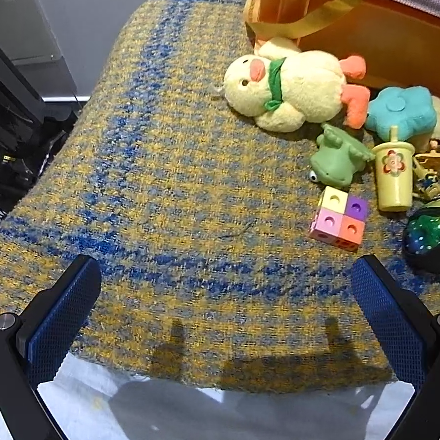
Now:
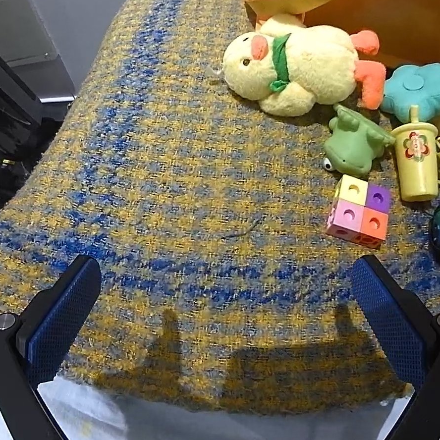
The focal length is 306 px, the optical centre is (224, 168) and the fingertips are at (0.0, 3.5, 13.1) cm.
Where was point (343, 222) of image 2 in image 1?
[324, 228]
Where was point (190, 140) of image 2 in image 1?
[192, 151]
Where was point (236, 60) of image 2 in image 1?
[235, 80]
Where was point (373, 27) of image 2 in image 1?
[363, 52]
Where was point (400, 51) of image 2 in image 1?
[387, 73]
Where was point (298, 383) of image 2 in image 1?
[281, 366]
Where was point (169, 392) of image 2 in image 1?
[171, 370]
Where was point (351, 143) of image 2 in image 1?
[334, 159]
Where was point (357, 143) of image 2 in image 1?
[340, 159]
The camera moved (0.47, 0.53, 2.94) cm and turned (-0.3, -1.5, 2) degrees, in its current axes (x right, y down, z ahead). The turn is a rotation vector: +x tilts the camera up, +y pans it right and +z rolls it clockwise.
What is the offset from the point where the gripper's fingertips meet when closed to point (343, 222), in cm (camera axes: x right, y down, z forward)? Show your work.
Match in image 1: (324, 228)
Lens distortion: small
Without the rotation = (324, 228) rotated by (0.3, 1.5, -2) degrees = (335, 223)
Parallax in x = 335 - 343 = -8 px, too small to triangulate
Depth by eye ≈ 17.1 cm
Right of the camera ≈ 7.1 cm
Down from the camera ≈ 3.2 cm
Offset = (right, down, depth) - fingertips = (7.1, 3.2, 17.1) - (0.0, 3.5, 13.1) = (7.1, -0.3, 4.0) cm
Between the fingers? no
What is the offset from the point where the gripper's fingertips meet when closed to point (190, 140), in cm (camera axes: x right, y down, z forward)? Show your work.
Match in image 1: (192, 151)
Lens distortion: small
Without the rotation = (192, 151) rotated by (0.3, 1.5, -2) degrees = (199, 150)
Parallax in y = 150 - 140 = 10 px
Pixels from centre = 150 - 168 = -18 px
Depth = (focal length · move down - pixels from centre · move ahead) / parallax = (306 · 0.53 - (-18) · 2.94) / 10 = (162.18 - (-52.92)) / 10 = 215.1 / 10 = 21.5 cm
Right of the camera = (x - centre x) · depth / focal length = (190 - 224) · 21.5 / 306 = -2.4 cm
Down from the camera = (y - centre y) · depth / focal length = (140 - 168) · 21.5 / 306 = -2.0 cm
Offset = (right, down, depth) - fingertips = (-2.4, -2.0, 21.5) - (0.0, 3.5, 13.1) = (-2.4, -5.5, 8.4) cm
Between the fingers? no
